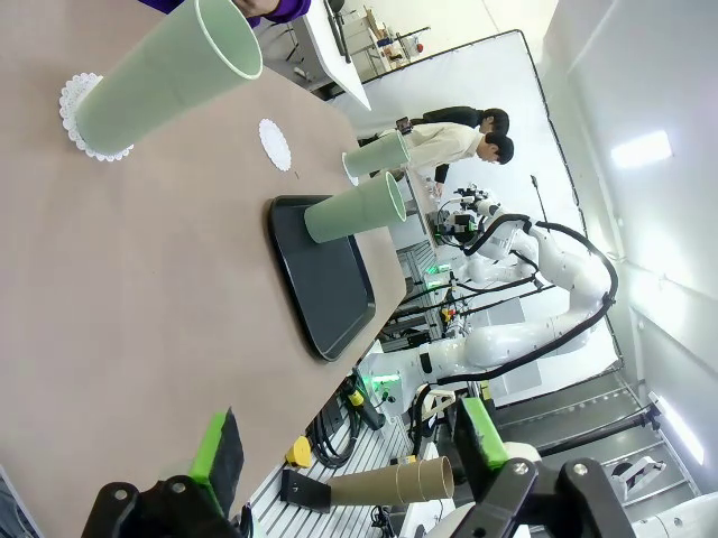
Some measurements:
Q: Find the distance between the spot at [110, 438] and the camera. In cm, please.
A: 23.6
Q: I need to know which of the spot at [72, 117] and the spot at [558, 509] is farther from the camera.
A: spot at [72, 117]
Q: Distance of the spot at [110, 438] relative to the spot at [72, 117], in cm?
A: 25.7
